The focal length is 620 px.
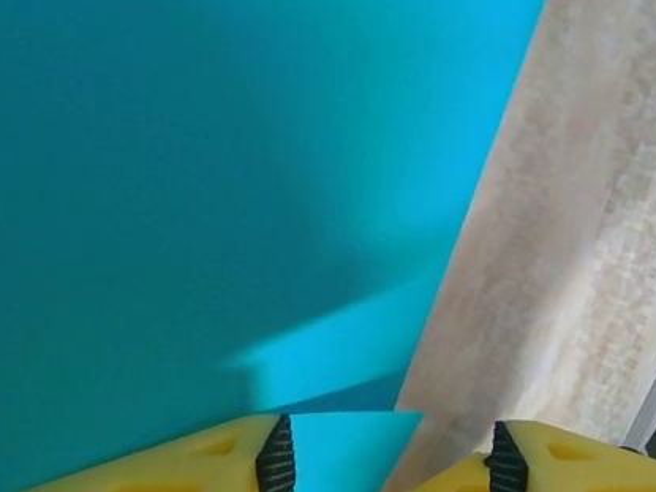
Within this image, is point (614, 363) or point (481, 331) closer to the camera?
point (481, 331)

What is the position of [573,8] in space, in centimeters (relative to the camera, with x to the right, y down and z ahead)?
(6.4, -6.2, 15.5)

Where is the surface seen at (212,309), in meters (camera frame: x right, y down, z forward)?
(-0.015, 0.009, 0.087)

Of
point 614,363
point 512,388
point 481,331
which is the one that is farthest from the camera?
point 614,363

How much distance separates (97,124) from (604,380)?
340 mm

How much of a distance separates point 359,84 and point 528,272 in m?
0.111

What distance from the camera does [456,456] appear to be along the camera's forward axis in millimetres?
181

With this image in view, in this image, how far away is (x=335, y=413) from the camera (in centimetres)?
11.9

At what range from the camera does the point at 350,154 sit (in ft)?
0.328

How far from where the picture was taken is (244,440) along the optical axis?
83 millimetres

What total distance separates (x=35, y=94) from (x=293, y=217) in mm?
41

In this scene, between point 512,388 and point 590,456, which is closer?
point 590,456

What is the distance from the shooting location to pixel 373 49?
97 millimetres

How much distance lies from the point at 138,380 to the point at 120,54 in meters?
0.040

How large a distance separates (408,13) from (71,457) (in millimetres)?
81

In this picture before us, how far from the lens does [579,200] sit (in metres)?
0.206

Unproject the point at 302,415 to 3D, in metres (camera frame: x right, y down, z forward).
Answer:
(-0.004, 0.030, 0.111)

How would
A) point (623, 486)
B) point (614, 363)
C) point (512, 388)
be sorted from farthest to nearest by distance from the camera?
point (614, 363), point (512, 388), point (623, 486)

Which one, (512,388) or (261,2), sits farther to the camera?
(512,388)

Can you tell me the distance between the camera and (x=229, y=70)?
77mm

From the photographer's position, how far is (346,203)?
0.339 feet

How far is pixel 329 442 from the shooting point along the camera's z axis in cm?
12.0

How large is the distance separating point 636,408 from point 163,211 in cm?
51.0
